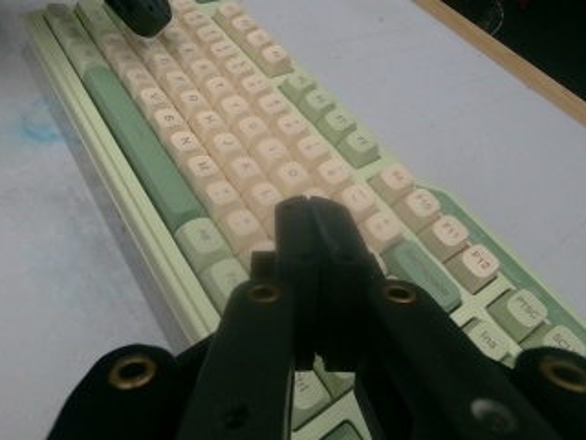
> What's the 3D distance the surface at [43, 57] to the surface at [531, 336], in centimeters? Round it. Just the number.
30
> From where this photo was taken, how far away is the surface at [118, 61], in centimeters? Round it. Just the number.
23
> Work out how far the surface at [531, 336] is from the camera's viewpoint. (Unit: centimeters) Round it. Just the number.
18
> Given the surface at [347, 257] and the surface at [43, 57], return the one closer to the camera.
surface at [347, 257]
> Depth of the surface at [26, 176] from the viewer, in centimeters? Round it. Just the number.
20
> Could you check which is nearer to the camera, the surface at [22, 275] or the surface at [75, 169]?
surface at [22, 275]
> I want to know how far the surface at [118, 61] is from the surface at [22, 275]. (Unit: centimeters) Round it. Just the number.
13
